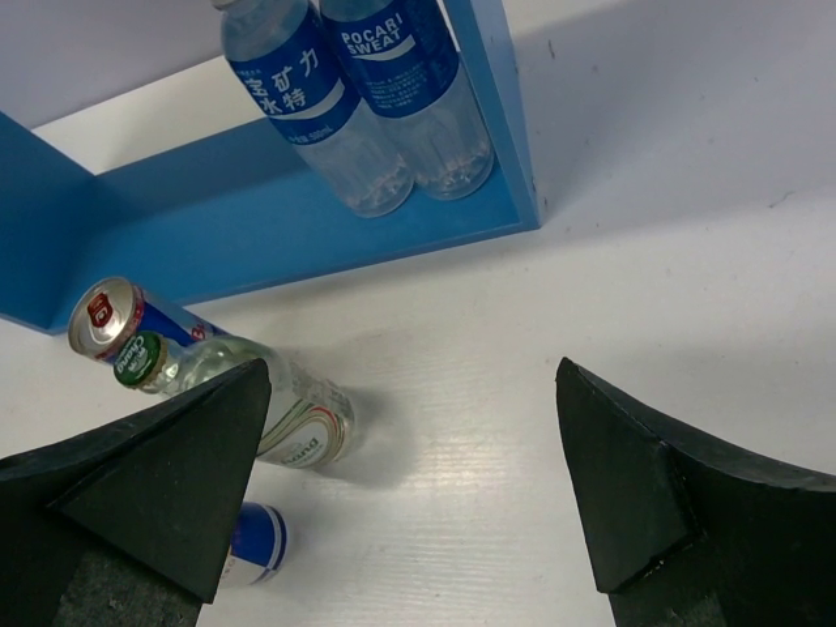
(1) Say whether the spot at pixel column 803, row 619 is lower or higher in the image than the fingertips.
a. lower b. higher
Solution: a.
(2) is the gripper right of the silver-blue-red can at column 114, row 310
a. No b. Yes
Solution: b.
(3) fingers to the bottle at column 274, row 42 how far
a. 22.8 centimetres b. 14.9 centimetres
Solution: a.
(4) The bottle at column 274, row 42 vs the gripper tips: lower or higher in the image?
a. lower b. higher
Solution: b.
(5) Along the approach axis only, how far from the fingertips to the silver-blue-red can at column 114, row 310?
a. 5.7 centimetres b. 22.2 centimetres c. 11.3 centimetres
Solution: c.
